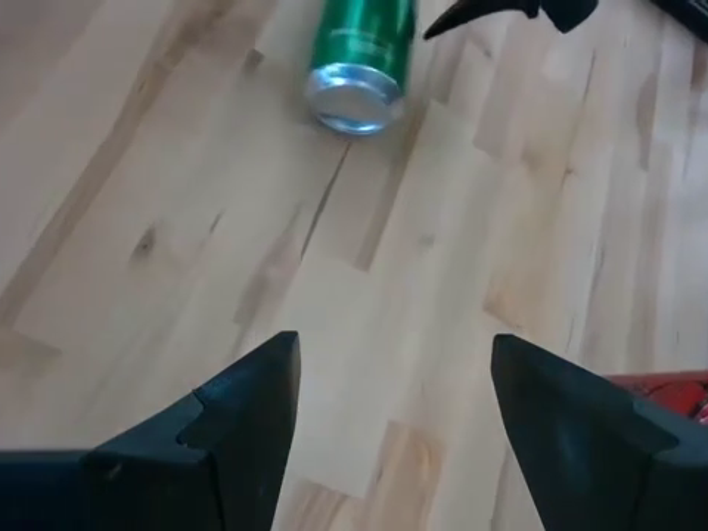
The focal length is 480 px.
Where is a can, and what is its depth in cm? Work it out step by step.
Location: (354, 90)
Edge pixels: (313, 56), (406, 71)
Size in the image = √((406 - 313)² + (71 - 56)²) = 94 px
True size ≈ 5.9 cm
Depth = focal length × true size / size in the image = 480 × 5.9 / 94 = 30.1 cm
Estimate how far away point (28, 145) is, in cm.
25.7
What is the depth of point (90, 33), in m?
0.285
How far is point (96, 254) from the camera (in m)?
0.257
